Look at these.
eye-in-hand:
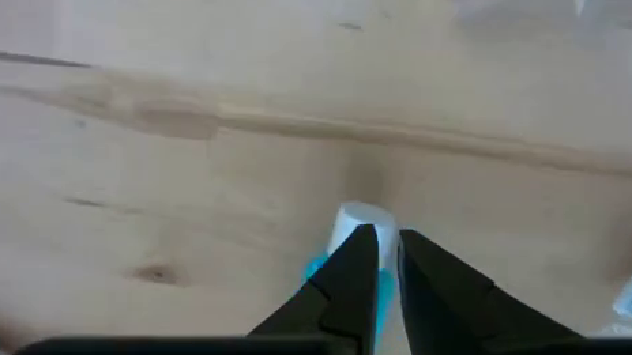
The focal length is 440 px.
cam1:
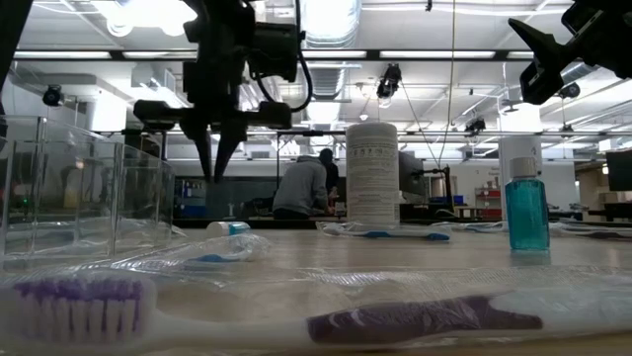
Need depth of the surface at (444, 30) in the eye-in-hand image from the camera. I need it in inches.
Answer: 6.3 in
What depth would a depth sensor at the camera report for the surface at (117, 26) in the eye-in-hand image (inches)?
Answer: 6.7 in
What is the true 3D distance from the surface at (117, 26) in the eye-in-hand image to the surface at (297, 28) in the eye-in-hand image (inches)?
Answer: 2.7 in
